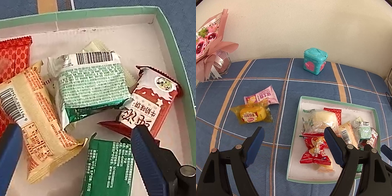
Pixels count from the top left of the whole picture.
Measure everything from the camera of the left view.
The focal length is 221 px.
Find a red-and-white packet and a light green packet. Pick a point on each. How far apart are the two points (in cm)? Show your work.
Red-and-white packet: pixel (150, 104), depth ≈ 19.4 cm
Light green packet: pixel (92, 84), depth ≈ 18.5 cm
Difference in the image plane ≈ 5.8 cm
Depth difference = 19.4 - 18.5 = 0.9 cm
Straight-line distance = sqrt(difference in the image plane^2 + depth difference^2) = sqrt(5.8^2 + 0.9^2) = 5.9 cm
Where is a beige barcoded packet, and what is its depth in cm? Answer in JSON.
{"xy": [42, 118], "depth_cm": 17.7}
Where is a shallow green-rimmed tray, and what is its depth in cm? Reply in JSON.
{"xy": [142, 39], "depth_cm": 25.4}
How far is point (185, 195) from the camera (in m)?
0.06
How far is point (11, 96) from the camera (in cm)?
18.5
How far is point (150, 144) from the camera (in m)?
0.09
